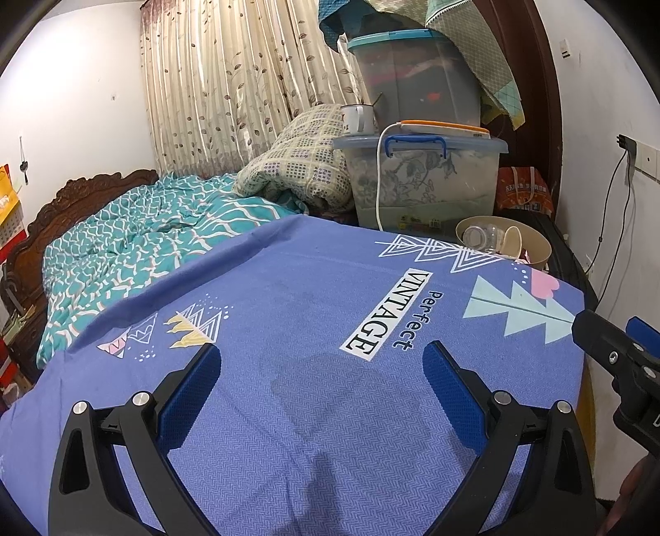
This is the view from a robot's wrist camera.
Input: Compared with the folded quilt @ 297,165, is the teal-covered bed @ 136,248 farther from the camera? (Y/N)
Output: Y.
